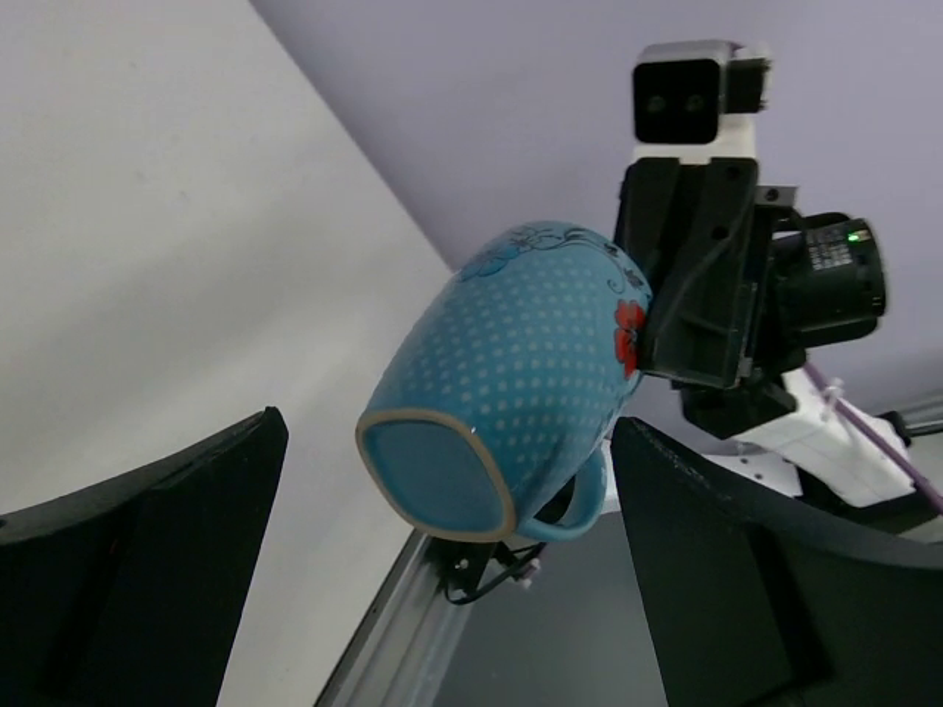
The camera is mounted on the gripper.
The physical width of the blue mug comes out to 7.2 centimetres.
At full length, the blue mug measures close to 11.3 centimetres.
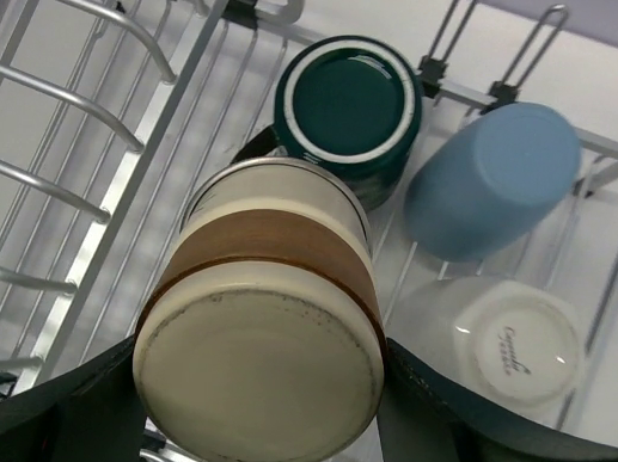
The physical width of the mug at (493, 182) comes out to 6.2 centimetres.
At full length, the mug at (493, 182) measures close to 11.3 centimetres.
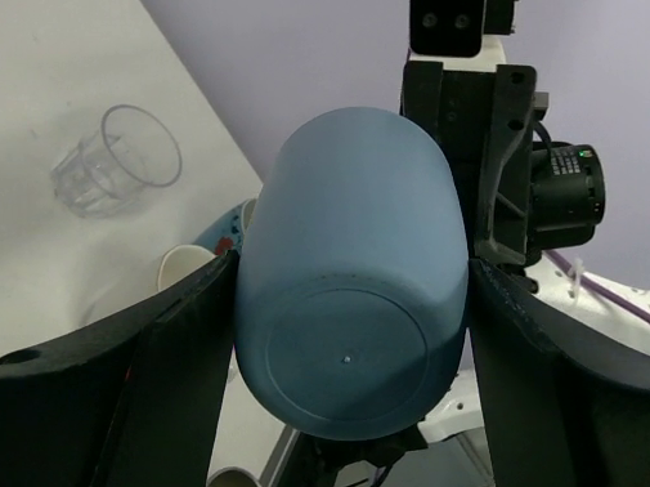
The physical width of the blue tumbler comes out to 5.5 centimetres.
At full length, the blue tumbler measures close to 9.9 centimetres.
